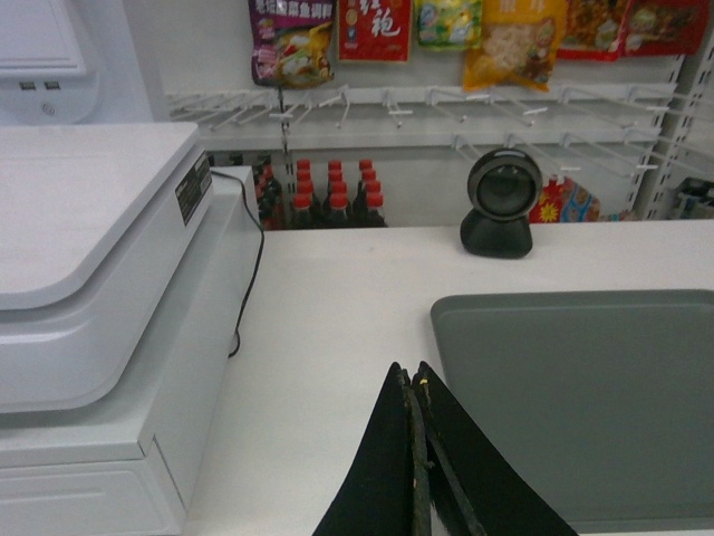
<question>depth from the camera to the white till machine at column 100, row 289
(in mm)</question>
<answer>I'd estimate 229 mm.</answer>
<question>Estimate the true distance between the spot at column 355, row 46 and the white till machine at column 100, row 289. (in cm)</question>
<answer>About 82.0 cm apart.</answer>
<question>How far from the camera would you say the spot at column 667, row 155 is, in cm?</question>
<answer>About 109.6 cm from the camera.</answer>
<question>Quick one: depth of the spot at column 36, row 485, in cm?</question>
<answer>I'd say 24.2 cm.</answer>
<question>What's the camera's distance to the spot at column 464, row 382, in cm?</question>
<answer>Its depth is about 40.9 cm.</answer>
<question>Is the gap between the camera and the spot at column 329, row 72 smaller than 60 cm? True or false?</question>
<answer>false</answer>
